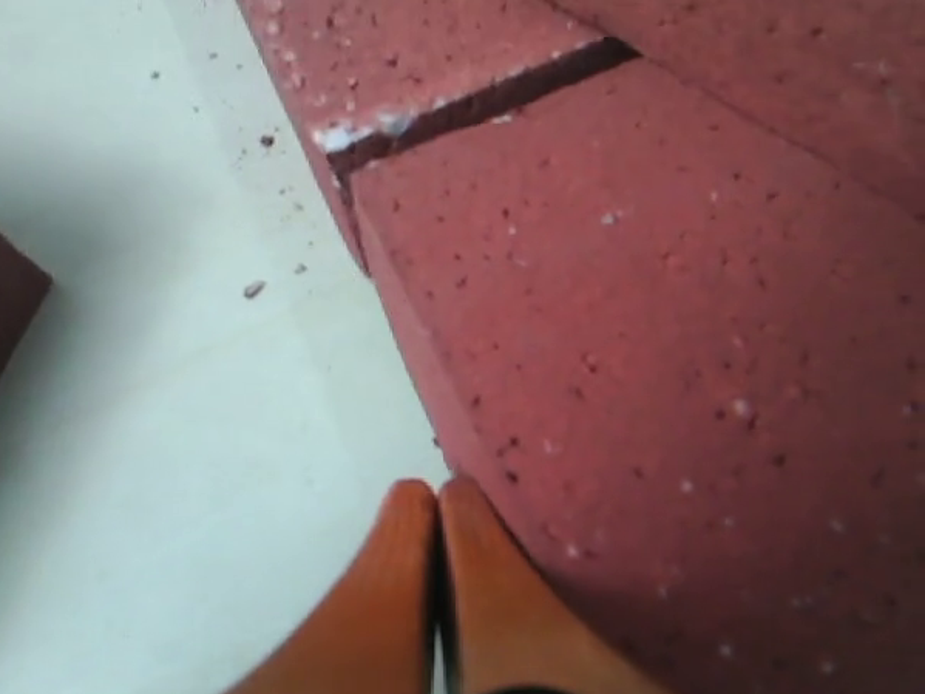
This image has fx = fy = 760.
What vertical correction in the tool frame aligns the tool tip with the flat brick at <663, 356> in m? No need to be exact. Answer in a sentence. Answer: The TCP, moving up or down in the tool frame to center on the flat brick at <663, 356>, needs to go 0.03 metres up.
Should the jaws be shifted right to match up with the flat brick at <663, 356>? Answer: Yes.
